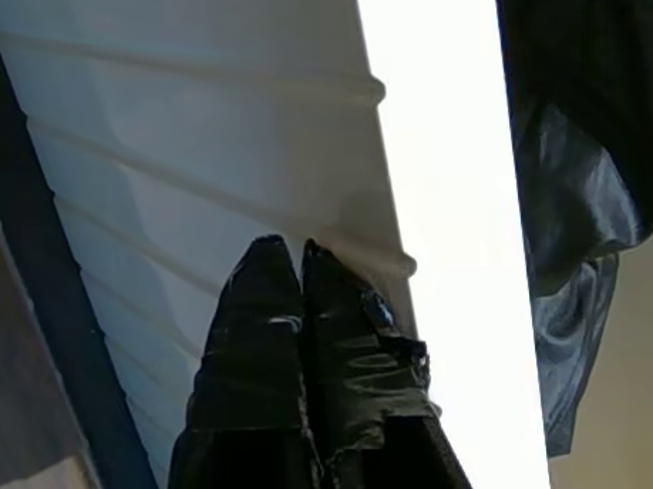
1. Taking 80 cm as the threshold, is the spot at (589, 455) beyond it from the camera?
Nope
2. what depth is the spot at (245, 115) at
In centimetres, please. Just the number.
13.3
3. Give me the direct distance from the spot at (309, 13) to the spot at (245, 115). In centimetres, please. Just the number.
2.6
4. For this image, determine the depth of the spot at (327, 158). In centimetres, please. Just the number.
11.9
